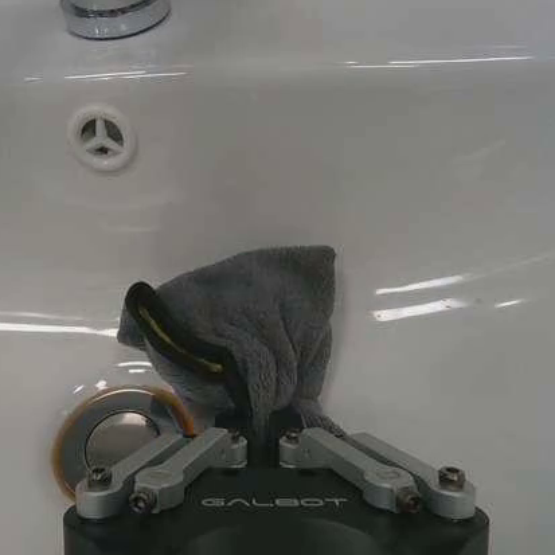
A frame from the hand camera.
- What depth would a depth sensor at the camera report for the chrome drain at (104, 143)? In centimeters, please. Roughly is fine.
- Close to 22 centimetres.
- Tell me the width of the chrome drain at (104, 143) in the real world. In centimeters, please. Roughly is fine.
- My estimate is 3 centimetres.
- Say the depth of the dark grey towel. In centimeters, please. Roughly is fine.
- 20 centimetres from the camera.
